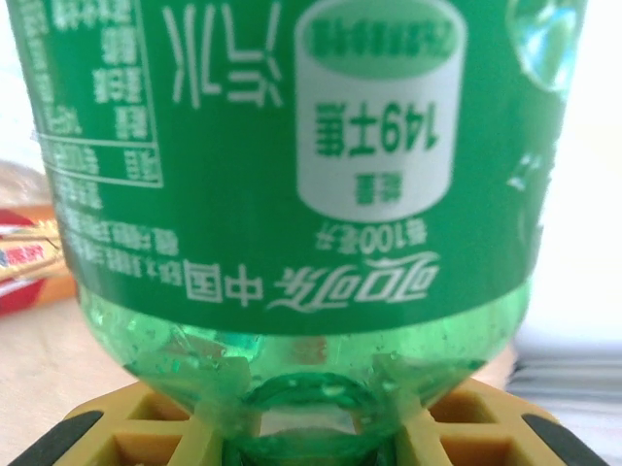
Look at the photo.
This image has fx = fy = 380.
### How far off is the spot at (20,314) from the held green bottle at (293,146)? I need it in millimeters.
That's roughly 263mm.

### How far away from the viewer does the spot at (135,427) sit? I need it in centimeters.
Somewhere near 5.9cm.

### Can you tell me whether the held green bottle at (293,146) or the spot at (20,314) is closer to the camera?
It's the held green bottle at (293,146).

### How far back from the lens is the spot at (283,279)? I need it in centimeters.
4.8cm.

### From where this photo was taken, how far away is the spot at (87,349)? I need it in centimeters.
Estimated at 24.9cm.

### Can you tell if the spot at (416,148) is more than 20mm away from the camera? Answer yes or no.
yes

